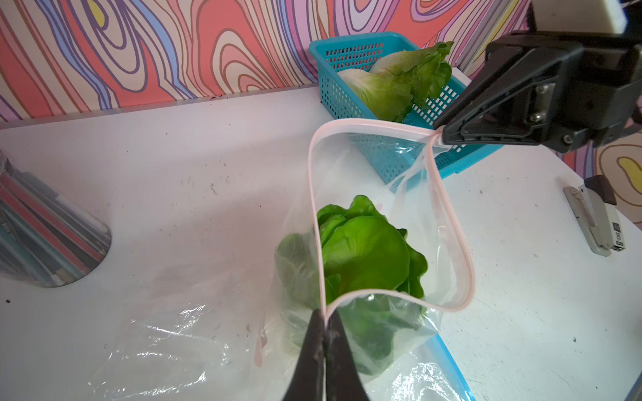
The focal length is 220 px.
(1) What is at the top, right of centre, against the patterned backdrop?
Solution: A teal plastic basket of leafy vegetables
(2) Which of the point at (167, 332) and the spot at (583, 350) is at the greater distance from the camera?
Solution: The spot at (583, 350)
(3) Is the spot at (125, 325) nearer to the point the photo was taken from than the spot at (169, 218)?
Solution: Yes
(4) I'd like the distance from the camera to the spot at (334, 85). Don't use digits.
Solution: Forty-three centimetres
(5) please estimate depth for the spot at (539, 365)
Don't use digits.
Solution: Thirty-one centimetres
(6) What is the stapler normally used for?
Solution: Fastening sheets of paper together
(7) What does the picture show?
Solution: Black robot grippers hold open a clear plastic bag with a leafy green vegetable in it, on a white table with a basket of greens behind.
